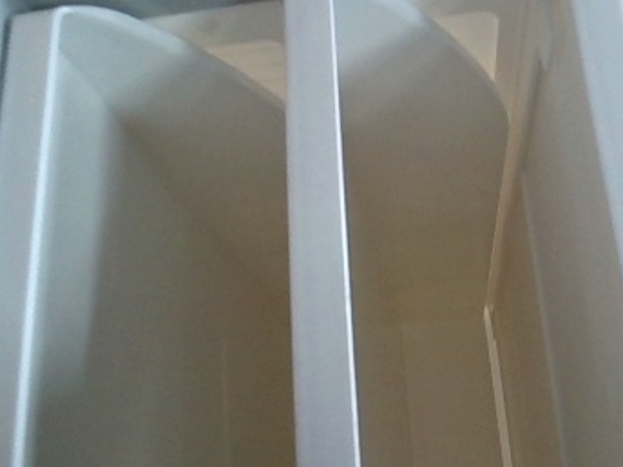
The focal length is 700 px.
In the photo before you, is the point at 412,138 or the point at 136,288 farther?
the point at 412,138

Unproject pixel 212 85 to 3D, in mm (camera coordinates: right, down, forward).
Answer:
(-26, -40, 197)

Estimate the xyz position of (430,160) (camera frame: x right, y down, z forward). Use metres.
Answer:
(0.040, -0.024, 0.235)

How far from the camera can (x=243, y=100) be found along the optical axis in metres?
0.202

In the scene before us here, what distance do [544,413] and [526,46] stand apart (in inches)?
4.57

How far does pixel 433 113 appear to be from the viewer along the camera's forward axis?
213 mm

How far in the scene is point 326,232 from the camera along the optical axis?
0.490 ft

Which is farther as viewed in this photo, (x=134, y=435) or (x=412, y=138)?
(x=412, y=138)

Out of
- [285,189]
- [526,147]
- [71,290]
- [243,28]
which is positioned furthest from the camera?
[285,189]

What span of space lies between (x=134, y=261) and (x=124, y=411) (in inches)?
1.62

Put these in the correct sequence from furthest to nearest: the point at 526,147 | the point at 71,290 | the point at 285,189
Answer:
the point at 285,189 > the point at 526,147 > the point at 71,290

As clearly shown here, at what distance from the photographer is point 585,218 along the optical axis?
0.512 ft

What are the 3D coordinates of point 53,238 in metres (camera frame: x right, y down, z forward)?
(-0.058, 0.001, 0.164)

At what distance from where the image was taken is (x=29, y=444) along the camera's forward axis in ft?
0.474

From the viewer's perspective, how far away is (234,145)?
0.712 ft

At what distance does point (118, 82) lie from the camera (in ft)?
0.632

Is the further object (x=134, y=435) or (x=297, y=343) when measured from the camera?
(x=134, y=435)

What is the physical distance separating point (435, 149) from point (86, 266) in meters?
0.115

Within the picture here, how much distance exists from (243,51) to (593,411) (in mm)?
129

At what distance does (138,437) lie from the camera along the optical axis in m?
0.188

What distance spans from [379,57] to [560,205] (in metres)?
0.063

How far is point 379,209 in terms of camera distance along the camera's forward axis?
0.856 ft

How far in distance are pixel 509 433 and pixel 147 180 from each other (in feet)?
0.763
